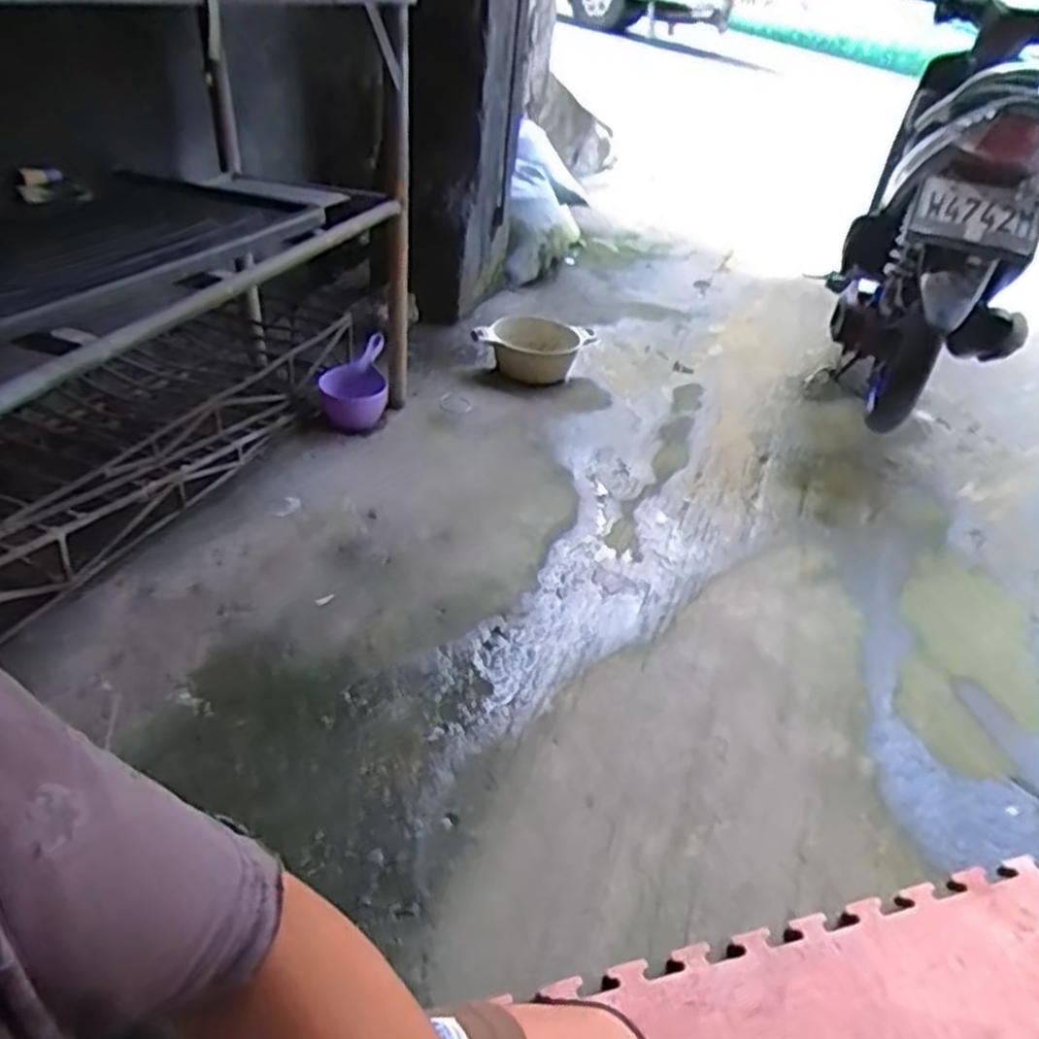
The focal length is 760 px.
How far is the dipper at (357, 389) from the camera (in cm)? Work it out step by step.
Edges: (371, 335), (371, 430)
Physical span ~ 23.0 cm
Span in the image = 430 - 335 = 95 px
Depth = focal length * physical span / span in the image = 760 * 23.0 / 95 = 184.0 cm
